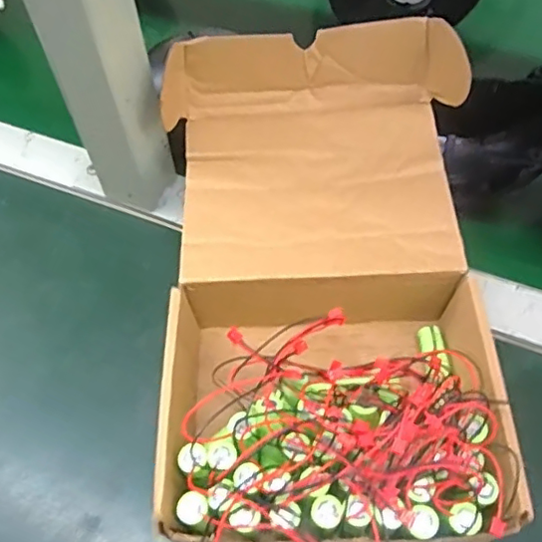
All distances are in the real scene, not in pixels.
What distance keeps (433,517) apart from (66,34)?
297 mm

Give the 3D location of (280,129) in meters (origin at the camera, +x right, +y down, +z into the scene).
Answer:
(0.006, -0.095, 0.392)

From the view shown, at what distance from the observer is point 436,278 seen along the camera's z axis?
32.8cm

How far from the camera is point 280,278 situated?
1.071 feet

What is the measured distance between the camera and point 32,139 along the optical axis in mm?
466

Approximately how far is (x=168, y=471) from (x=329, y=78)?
26.2 centimetres

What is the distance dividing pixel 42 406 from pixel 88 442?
4.0 cm

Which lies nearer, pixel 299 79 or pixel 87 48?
pixel 87 48

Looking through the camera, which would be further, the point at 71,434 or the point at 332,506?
the point at 71,434

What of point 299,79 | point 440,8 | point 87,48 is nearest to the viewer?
point 87,48

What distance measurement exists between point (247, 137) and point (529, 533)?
0.284m

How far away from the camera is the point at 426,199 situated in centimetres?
35.4

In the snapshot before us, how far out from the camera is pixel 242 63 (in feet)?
1.217

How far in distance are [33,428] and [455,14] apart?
1.463 feet

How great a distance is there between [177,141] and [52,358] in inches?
6.39

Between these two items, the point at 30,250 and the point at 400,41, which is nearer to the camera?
the point at 400,41

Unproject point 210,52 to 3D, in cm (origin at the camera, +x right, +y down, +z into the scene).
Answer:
(-3.8, -13.6, 36.4)

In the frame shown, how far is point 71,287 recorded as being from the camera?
394 millimetres

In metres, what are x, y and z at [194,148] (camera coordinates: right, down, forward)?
(-0.050, -0.079, 0.378)

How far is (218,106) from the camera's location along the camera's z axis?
0.386 meters

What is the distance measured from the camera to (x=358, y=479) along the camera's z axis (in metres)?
0.262

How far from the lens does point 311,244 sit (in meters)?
0.342

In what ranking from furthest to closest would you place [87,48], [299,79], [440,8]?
1. [440,8]
2. [299,79]
3. [87,48]
